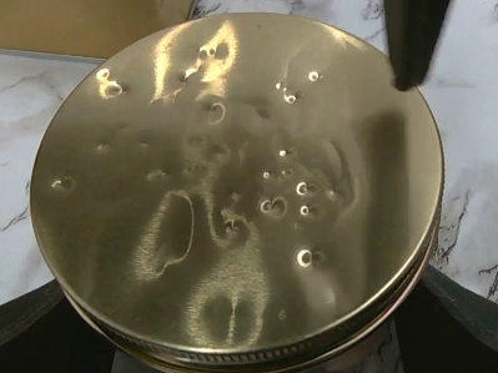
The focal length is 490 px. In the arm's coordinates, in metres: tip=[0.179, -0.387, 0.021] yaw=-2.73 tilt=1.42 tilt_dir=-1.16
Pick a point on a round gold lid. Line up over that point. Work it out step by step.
Round gold lid: at (236, 187)
Where the gripper would land: (261, 262)
Error right in the picture: about -0.003 m
Error up in the picture: about -0.011 m (measured parallel to the ground, though from here the point appears above the landing spot)
Picture right, in the arm's axes = (cos(yaw), sin(yaw)) = (cos(-2.73), sin(-2.73)) = (-0.916, -0.400)
Picture up, in the arm's axes = (-sin(yaw), cos(yaw)) = (0.400, -0.916)
Move = error right * picture right + error up * picture up = -0.003 * (-0.916, -0.400) + (-0.011) * (0.400, -0.916) = (-0.002, 0.011) m
New position = tip + move = (0.179, -0.387) + (-0.002, 0.011) = (0.177, -0.376) m
Length of the move = sqrt((-0.002)^2 + 0.011^2) = 0.011 m
Lined up before moving (within 0.02 m)? 0.011 < 0.02, so yes
